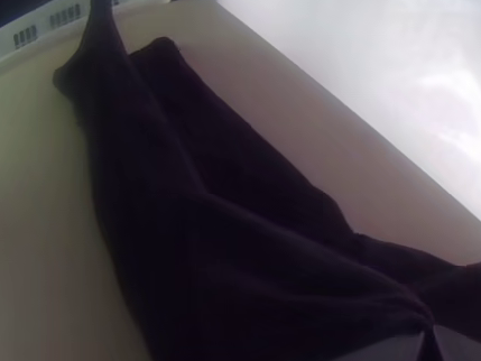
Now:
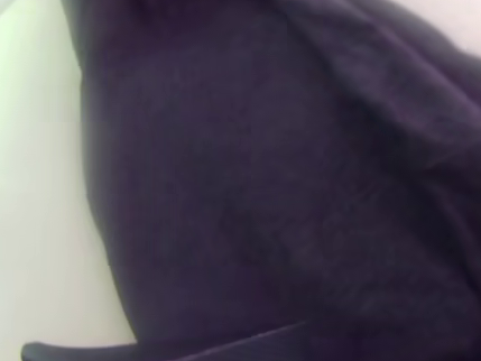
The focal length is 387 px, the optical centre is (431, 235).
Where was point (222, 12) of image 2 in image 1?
[200, 155]
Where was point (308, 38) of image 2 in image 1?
[243, 180]
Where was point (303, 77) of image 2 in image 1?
[240, 200]
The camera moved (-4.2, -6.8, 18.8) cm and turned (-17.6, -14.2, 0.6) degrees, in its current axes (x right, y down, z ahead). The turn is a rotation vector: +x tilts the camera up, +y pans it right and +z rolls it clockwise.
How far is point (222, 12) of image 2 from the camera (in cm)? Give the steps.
Same point in image 1: (200, 155)
Lens distortion: too large to triangulate
Depth by eye ~ 15.3 cm
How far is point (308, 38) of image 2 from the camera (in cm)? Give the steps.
Same point in image 1: (243, 180)
Lens distortion: too large to triangulate
Depth by eye ~ 14.5 cm
